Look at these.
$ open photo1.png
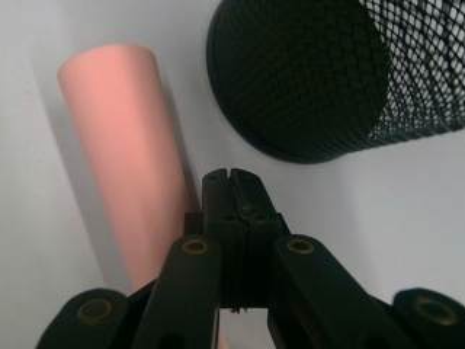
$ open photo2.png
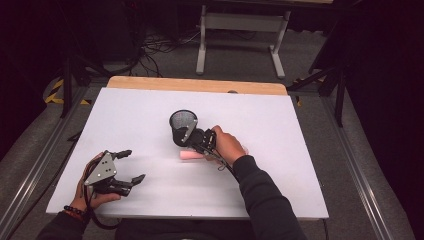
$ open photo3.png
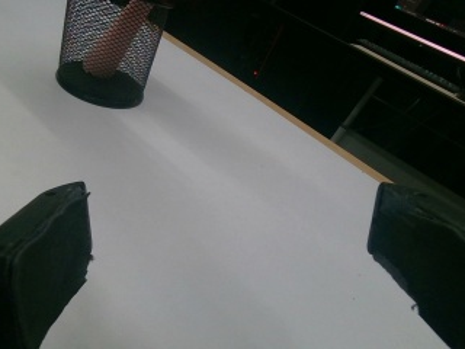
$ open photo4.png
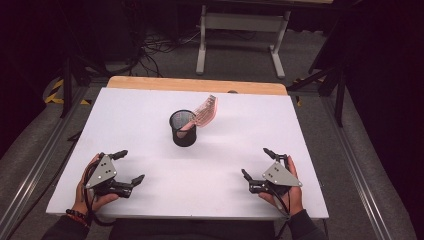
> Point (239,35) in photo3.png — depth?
154.5 cm
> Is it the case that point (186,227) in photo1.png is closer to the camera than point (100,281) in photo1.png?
yep
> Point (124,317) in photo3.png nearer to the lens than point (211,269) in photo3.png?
yep
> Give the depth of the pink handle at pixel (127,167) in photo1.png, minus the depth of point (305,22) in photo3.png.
-98.4 cm
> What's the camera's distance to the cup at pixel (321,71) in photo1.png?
10.3 cm
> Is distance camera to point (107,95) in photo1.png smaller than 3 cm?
nope
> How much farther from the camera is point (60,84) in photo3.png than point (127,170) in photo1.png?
18.5 cm
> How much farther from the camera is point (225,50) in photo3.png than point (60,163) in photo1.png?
146.3 cm
